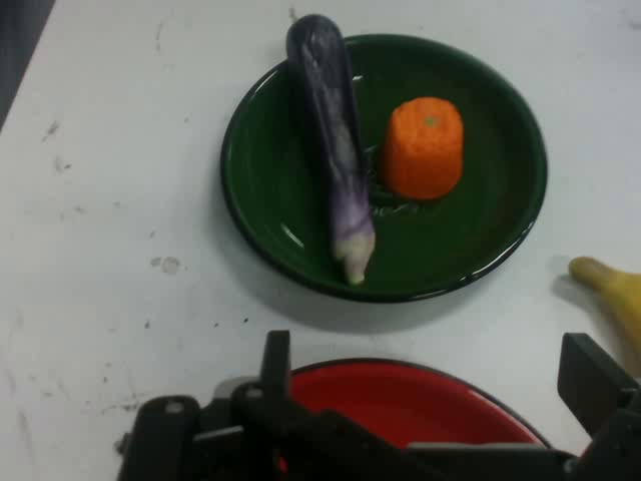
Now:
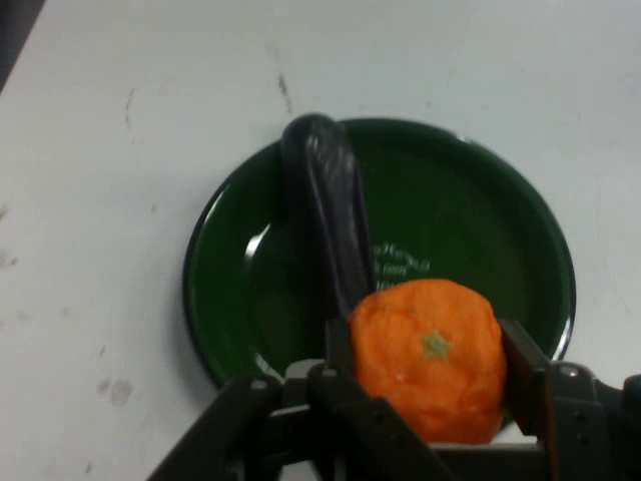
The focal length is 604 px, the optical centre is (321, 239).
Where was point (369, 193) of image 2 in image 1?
[374, 101]
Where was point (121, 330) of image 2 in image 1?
[167, 217]
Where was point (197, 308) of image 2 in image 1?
[235, 189]
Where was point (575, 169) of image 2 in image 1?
[551, 78]
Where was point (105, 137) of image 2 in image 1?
[139, 63]
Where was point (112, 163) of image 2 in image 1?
[147, 85]
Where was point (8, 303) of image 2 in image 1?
[65, 199]
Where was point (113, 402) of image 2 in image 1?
[165, 272]
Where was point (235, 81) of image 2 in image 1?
[251, 14]
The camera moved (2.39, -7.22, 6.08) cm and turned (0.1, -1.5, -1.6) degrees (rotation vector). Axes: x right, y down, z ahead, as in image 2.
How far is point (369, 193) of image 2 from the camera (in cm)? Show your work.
In image 1: (374, 101)
Lens distortion: small
Without the rotation = (374, 101) rotated by (-0.1, 1.5, 1.6) degrees = (394, 103)
Shift in y = 103 − 193 = -90 px
Pixels from centre = 103 − 239 = -136 px
Depth = (focal length × move down − pixels from centre × move ahead) ÷ shift = (604 × (-7.22) − (-136) × 6.08) ÷ (-90) = (-4360.88 − (-826.88)) ÷ (-90) = -3534 ÷ (-90) = 39.3 cm
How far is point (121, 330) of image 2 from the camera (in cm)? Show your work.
In image 1: (167, 217)
Lens distortion: small
Without the rotation = (167, 217) rotated by (-0.1, 1.5, 1.6) degrees = (184, 214)
Shift in y = 214 − 330 = -116 px
Pixels from centre = 214 − 239 = -25 px
Depth = (focal length × move down − pixels from centre × move ahead) ÷ shift = (604 × (-7.22) − (-25) × 6.08) ÷ (-116) = (-4360.88 − (-152)) ÷ (-116) = -4208.88 ÷ (-116) = 36.3 cm
